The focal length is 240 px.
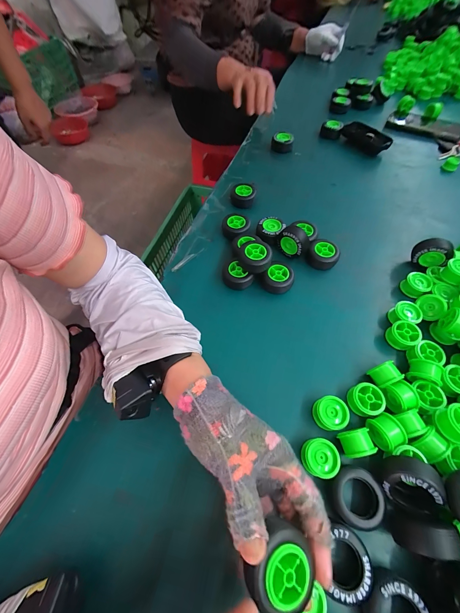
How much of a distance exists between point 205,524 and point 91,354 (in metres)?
0.27

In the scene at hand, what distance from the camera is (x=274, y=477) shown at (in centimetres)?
19.9

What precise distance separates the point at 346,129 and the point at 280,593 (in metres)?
0.77

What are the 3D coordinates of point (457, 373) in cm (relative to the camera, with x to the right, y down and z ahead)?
(26.4, 7.8, 28.3)

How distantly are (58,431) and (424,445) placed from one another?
41.2 cm

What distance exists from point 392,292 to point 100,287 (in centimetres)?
41.2

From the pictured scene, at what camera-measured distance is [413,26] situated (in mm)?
950

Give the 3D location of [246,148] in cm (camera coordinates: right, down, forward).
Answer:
(3.8, -37.6, 58.2)

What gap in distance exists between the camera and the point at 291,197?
491 mm

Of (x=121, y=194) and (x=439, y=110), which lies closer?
(x=439, y=110)

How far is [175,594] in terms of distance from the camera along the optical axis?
0.22 metres

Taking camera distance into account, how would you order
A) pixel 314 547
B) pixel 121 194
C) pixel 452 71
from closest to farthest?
pixel 314 547, pixel 452 71, pixel 121 194

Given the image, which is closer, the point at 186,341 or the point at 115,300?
the point at 186,341

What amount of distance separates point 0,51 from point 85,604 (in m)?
1.03

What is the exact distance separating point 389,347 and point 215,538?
11.82 inches

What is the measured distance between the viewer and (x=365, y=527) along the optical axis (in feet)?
0.72

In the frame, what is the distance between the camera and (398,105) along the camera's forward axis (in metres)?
0.64

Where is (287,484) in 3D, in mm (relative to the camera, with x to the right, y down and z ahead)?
(46, 143, 197)

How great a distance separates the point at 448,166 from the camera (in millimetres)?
518

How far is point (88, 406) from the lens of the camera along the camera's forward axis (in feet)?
0.94

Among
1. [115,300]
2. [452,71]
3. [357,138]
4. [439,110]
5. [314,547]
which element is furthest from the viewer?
[452,71]

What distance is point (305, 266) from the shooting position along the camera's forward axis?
384 millimetres

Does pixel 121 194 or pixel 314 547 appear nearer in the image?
pixel 314 547
